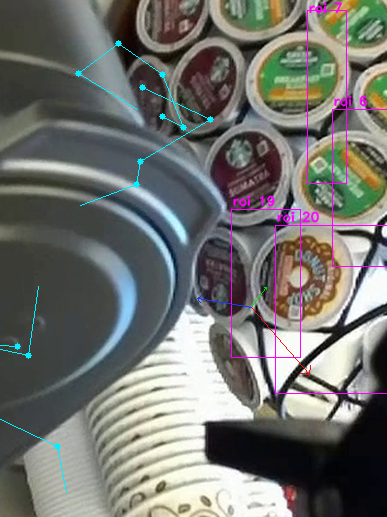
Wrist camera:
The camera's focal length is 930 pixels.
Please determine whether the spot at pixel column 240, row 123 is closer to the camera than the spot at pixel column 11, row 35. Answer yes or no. no
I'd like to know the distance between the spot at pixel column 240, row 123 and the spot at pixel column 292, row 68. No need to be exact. roughly 4 centimetres
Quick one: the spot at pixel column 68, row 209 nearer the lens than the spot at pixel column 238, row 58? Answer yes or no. yes
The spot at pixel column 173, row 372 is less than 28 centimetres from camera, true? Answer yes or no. no
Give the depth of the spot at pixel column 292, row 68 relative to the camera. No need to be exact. Roughly 47 centimetres from the viewpoint.
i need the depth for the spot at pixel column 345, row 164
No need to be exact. About 44 centimetres from the camera.
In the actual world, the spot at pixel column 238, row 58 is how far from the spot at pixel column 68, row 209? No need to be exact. About 30 centimetres apart.
